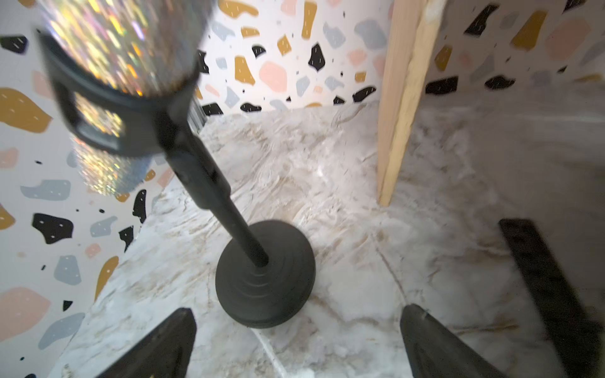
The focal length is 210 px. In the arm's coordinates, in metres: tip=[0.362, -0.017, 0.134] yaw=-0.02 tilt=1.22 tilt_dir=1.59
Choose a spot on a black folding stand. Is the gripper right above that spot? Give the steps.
Black folding stand: at (265, 269)
Spot straight below the gripper: (316, 360)
Offset right in the image ≈ -0.046 m
Offset up in the image ≈ 0.071 m
Image right, in the arm's axes = (cos(yaw), sin(yaw)) = (cos(-0.02), sin(-0.02)) = (1.000, -0.020)
Image up, in the arm's axes = (-sin(yaw), cos(yaw)) = (0.020, 1.000)
Move = offset right × image right + offset up × image up = -0.046 × (1.000, -0.020) + 0.071 × (0.020, 1.000) = (-0.045, 0.072) m
Goal = tip + move = (0.362, -0.017) + (-0.045, 0.072) = (0.317, 0.055) m
Length of the move = √((-0.045)² + 0.072²) = 0.085 m
Lined up (within 0.02 m)? 0.085 ≥ 0.02, so no
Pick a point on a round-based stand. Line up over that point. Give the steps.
Round-based stand: at (261, 295)
Spot straight below the gripper: (316, 360)
Offset right in the image ≈ -0.049 m
Offset up in the image ≈ 0.047 m
Image right, in the arm's axes = (cos(yaw), sin(yaw)) = (cos(-0.02), sin(-0.02)) = (1.000, -0.020)
Image up, in the arm's axes = (-sin(yaw), cos(yaw)) = (0.020, 1.000)
Move = offset right × image right + offset up × image up = -0.049 × (1.000, -0.020) + 0.047 × (0.020, 1.000) = (-0.048, 0.048) m
Goal = tip + move = (0.362, -0.017) + (-0.048, 0.048) = (0.314, 0.031) m
Length of the move = √((-0.048)² + 0.048²) = 0.068 m
Already lined up (within 0.02 m)? 0.068 ≥ 0.02, so no
